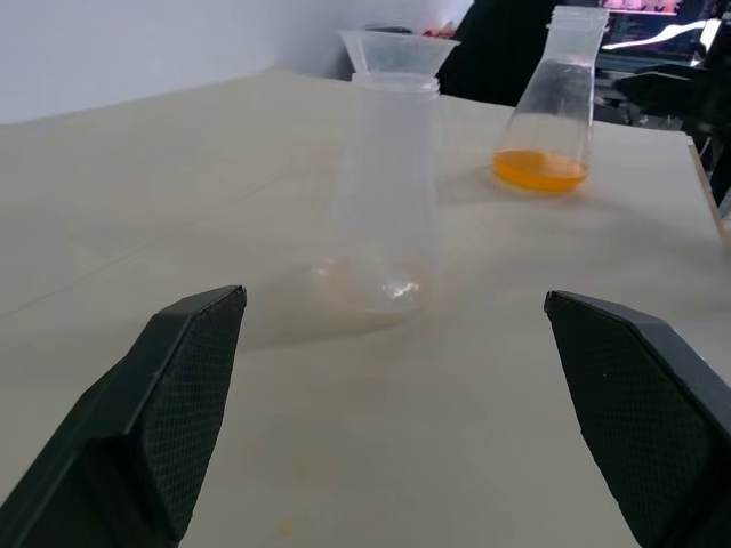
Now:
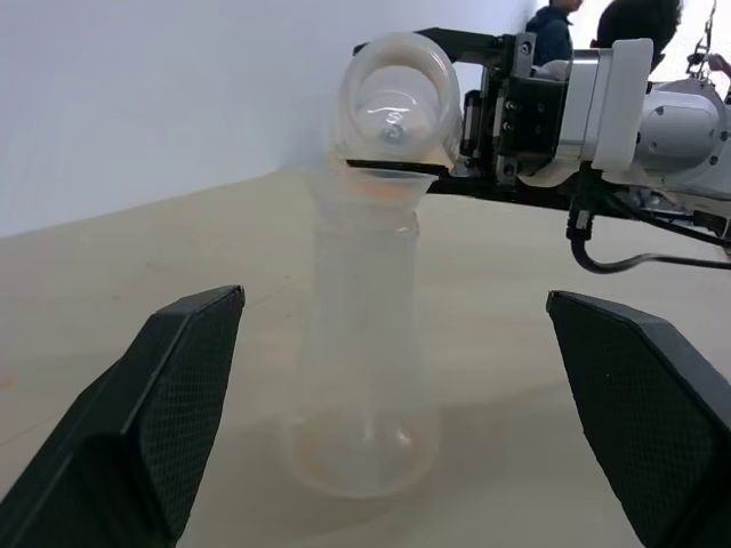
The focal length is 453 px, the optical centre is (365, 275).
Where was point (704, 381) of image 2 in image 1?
on the gripper
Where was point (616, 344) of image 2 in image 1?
on the gripper
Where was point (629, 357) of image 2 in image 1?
on the gripper
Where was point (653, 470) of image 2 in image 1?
on the gripper
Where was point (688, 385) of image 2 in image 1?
on the gripper
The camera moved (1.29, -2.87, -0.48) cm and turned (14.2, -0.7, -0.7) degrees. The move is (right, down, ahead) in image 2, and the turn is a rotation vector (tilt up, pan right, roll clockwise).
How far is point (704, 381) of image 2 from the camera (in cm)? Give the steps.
Same point in image 1: it moves with the camera, so can't triangulate
Depth by eye ≈ 6.2 cm
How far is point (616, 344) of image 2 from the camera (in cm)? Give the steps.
Same point in image 1: it moves with the camera, so can't triangulate
Depth by eye ≈ 7.7 cm
